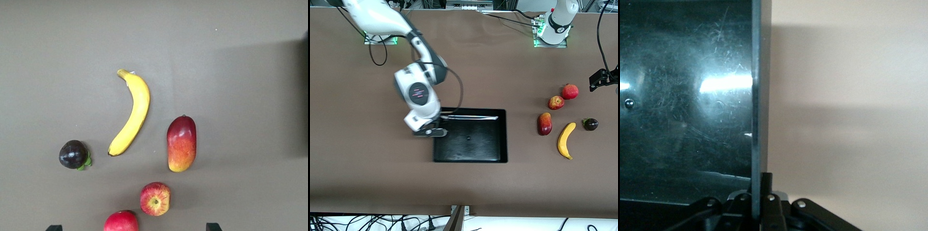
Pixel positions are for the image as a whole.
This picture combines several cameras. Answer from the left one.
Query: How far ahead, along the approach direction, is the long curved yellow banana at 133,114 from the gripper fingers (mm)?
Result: 370mm
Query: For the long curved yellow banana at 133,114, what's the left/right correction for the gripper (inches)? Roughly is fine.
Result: 1in to the left
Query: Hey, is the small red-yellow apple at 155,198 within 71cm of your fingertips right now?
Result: yes
